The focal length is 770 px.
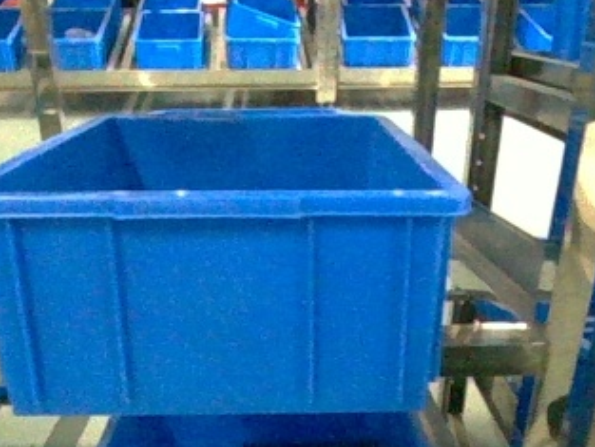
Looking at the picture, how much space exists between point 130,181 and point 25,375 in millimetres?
447

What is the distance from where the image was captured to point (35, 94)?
1327 mm

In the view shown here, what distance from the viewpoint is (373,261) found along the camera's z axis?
0.529 meters

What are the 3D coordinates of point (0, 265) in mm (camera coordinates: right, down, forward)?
(-199, 29, 521)

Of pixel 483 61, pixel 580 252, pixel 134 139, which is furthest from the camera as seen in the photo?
pixel 483 61

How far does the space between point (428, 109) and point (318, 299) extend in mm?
832

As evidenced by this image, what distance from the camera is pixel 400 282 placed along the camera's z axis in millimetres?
537

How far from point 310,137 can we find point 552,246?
0.350 meters

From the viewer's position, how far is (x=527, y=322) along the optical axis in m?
0.755

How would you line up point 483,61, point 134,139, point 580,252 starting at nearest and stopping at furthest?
point 580,252 < point 134,139 < point 483,61

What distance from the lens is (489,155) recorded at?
1.295 metres

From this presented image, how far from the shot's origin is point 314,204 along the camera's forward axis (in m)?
0.510

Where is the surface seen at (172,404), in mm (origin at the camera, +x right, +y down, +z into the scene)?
(-94, 134, 561)

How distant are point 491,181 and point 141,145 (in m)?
0.613

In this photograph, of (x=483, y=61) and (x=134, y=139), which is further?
(x=483, y=61)

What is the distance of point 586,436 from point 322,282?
0.448 m

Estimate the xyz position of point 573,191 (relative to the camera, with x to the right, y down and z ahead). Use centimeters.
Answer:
(23.7, -2.7, 66.6)

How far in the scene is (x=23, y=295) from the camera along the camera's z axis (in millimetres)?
528

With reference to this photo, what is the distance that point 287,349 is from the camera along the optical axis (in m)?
0.550

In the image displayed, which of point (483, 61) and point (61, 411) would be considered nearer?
point (61, 411)

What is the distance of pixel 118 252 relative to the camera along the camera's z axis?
1.711 ft

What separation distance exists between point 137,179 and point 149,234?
0.466 m
